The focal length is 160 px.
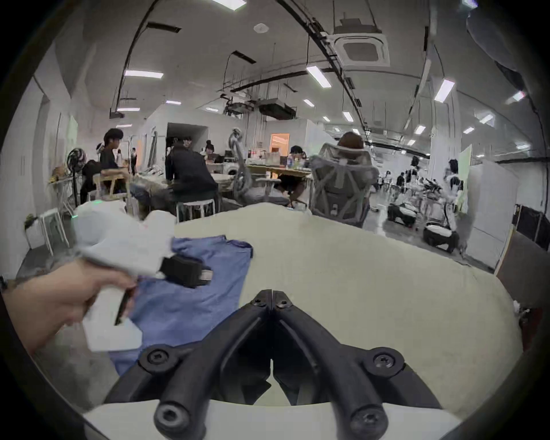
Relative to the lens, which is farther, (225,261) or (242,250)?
(242,250)

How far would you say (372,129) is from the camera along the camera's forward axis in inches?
247.26

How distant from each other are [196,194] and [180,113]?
6.134 meters

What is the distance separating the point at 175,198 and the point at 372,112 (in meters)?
8.313

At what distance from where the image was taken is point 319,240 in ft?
2.443

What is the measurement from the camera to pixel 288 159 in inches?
90.39

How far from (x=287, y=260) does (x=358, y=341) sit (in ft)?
1.160

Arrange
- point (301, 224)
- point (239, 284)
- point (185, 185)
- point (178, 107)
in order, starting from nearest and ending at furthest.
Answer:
1. point (239, 284)
2. point (301, 224)
3. point (185, 185)
4. point (178, 107)

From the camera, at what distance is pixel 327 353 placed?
4.9 cm

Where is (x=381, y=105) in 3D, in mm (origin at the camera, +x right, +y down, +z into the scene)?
(4560, -4908, 4854)

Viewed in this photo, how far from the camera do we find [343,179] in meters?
1.019

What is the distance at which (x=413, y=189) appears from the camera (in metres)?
2.542

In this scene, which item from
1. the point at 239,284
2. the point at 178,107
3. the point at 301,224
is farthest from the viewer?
the point at 178,107

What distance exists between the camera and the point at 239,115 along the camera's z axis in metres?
6.581

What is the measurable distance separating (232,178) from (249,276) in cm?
165.8

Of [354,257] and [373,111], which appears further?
[373,111]

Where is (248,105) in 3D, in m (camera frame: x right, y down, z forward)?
(-1.154, -5.037, 5.960)

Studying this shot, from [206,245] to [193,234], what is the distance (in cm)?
18.6

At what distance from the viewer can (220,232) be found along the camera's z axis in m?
0.722

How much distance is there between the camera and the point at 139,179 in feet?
5.496

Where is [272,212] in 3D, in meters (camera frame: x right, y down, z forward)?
(-0.019, -0.053, 1.085)

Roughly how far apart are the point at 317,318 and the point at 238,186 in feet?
5.200

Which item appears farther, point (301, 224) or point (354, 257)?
point (301, 224)
